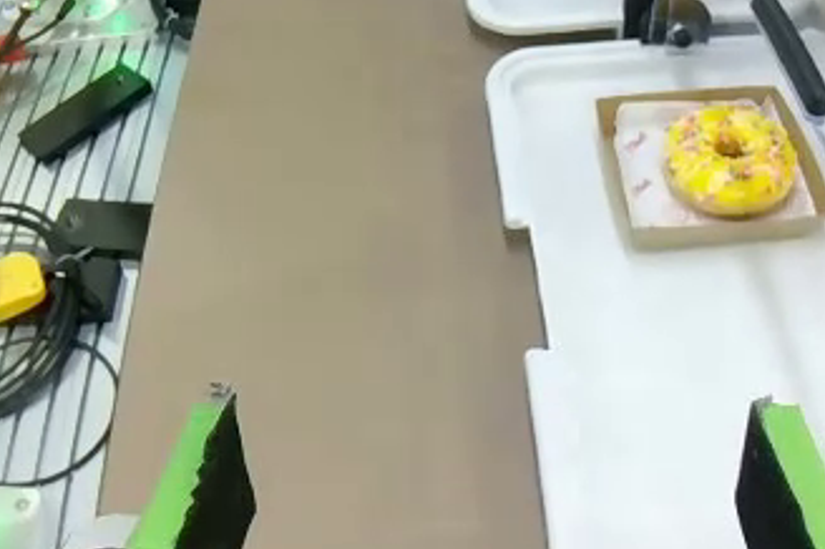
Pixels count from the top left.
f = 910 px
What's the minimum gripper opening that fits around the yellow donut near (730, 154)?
Around 9.1 centimeters, I'd say.
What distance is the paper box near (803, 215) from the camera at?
About 58.1 centimeters from the camera.
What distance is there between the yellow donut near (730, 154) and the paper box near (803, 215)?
6.8 centimeters or so.
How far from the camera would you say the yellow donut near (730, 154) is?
Its depth is about 61.6 centimeters.
